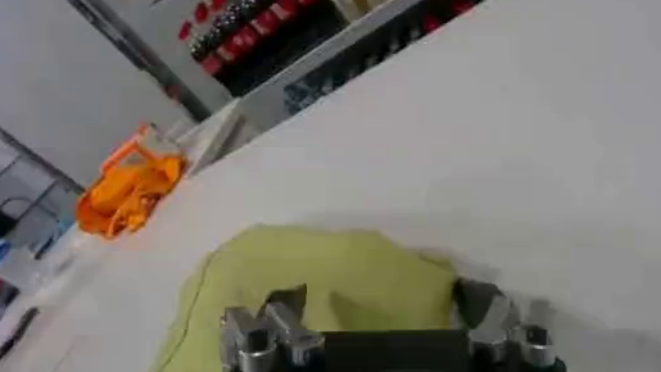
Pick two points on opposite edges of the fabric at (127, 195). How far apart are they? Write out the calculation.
Physical span: about 21.9 cm
Opposite edges: (89, 232), (170, 155)
Span in pixels = sqrt((170 - 89)^2 + (232 - 155)^2) = 112 px
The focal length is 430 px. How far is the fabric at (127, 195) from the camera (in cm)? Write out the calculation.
Depth = focal length * physical span / span in pixels = 430 * 21.9 / 112 = 84.1 cm
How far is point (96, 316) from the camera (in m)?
0.558
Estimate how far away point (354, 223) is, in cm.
33.3
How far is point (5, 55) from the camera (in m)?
2.011
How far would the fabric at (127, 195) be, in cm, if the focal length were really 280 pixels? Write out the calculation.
Depth = focal length * physical span / span in pixels = 280 * 21.9 / 112 = 54.8 cm
